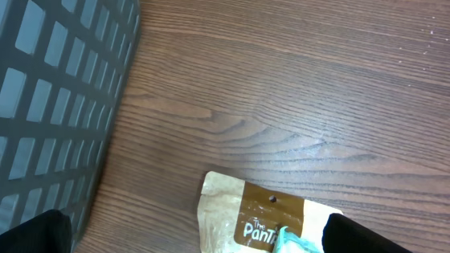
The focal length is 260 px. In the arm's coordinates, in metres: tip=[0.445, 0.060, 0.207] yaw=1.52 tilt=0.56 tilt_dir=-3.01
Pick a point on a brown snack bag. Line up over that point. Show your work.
Brown snack bag: at (245, 210)
Where the gripper would land: (213, 181)
Offset right in the image ≈ 0.034 m
Offset up in the image ≈ -0.029 m
Image right, in the arm's axes = (cos(yaw), sin(yaw)) = (cos(1.52), sin(1.52)) = (0.051, 0.999)
Image up, in the arm's axes = (-sin(yaw), cos(yaw)) = (-0.999, 0.051)
Move = offset right × image right + offset up × image up = 0.034 × (0.051, 0.999) + (-0.029) × (-0.999, 0.051) = (0.031, 0.032) m
Target = tip + move = (0.445, 0.060) + (0.031, 0.032) = (0.476, 0.092) m
Distance to move = √(0.031² + 0.032²) = 0.045 m
Lined up to begin with (within 0.02 m)? 0.045 ≥ 0.02, so no
